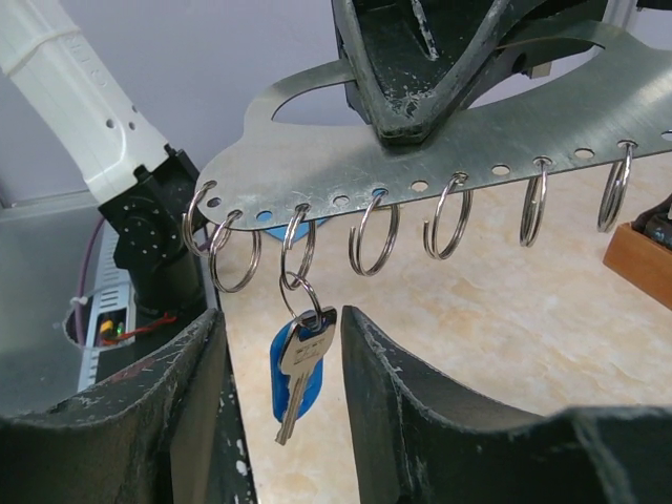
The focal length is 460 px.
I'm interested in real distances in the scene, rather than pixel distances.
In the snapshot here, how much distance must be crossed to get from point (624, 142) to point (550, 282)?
39.8cm

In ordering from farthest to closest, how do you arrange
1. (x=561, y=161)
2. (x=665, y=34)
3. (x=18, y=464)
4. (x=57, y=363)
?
(x=665, y=34), (x=57, y=363), (x=561, y=161), (x=18, y=464)

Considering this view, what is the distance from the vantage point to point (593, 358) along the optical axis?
0.400 m

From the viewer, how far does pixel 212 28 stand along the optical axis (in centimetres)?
60.0

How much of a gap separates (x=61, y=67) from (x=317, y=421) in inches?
12.91

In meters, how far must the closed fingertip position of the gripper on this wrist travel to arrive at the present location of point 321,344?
0.015

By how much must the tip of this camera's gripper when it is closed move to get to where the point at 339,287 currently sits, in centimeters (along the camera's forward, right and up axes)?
(33.4, 2.0, -1.6)

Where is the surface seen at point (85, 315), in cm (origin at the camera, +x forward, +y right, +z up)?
(44.4, -25.7, -6.5)

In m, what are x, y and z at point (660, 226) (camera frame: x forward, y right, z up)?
(0.449, 0.303, 0.024)

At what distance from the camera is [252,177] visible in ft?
0.420

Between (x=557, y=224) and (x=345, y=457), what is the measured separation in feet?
1.314

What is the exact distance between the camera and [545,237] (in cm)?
54.7

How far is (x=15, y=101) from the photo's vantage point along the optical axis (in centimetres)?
57.2

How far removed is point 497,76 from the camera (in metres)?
0.160

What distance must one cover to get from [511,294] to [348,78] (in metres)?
0.369

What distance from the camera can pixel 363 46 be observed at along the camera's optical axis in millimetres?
150

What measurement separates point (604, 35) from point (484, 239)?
41.1 centimetres

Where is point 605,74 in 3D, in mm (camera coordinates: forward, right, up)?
(133, 75, 50)

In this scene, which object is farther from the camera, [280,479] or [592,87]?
[280,479]

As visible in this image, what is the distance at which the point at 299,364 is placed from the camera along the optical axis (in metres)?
0.143

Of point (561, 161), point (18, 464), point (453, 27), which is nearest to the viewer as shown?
point (18, 464)

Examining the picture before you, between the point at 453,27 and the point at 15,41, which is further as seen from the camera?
the point at 15,41

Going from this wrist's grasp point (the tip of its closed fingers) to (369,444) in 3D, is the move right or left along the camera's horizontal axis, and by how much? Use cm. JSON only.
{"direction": "right", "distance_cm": 2.4}

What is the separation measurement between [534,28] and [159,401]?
0.547 ft

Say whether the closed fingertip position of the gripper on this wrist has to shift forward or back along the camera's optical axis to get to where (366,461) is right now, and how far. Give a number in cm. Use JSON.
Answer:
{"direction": "back", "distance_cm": 4.9}

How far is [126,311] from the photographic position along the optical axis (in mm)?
449
